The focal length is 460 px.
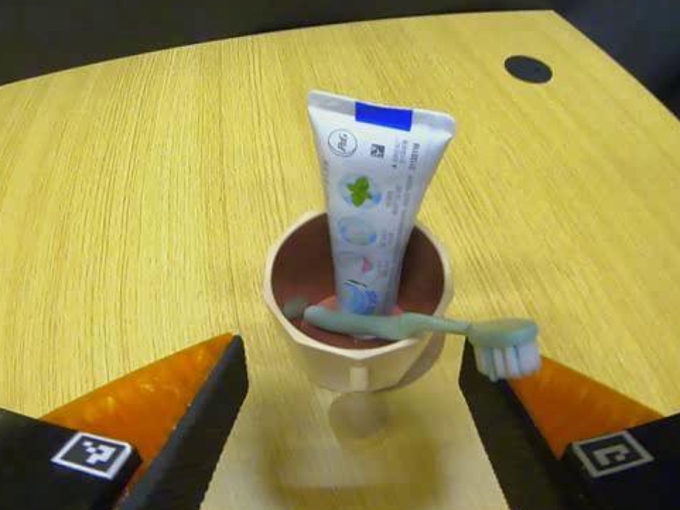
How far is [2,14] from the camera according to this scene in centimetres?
27.9

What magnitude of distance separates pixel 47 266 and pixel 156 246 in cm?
10.2

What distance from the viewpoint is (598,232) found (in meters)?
0.321

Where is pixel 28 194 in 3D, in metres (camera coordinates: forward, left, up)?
(0.342, 0.286, 0.047)

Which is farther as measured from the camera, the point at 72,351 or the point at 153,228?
the point at 153,228

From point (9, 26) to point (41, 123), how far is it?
0.121 m

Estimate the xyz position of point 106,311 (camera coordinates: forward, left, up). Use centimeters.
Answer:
(30.3, 17.0, -5.5)

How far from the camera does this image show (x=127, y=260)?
320 mm

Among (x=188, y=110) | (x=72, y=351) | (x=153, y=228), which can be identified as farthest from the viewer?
(x=188, y=110)

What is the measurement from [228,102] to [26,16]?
23.4 cm

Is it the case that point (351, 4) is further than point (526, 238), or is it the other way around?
point (351, 4)

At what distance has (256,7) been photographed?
1.191 ft

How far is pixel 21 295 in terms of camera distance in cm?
30.4

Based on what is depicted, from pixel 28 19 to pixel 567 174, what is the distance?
0.526m

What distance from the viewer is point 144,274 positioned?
0.316 meters

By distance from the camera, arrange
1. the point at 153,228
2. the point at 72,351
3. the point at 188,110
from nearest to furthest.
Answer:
the point at 72,351
the point at 153,228
the point at 188,110

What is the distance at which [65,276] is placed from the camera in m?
0.313

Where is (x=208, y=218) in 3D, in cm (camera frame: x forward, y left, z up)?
(33.6, 10.1, 2.9)

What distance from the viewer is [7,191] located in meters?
0.342

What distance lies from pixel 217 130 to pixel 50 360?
26.1 cm

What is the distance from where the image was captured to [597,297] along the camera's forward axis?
0.973ft

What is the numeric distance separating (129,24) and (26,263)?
0.268m
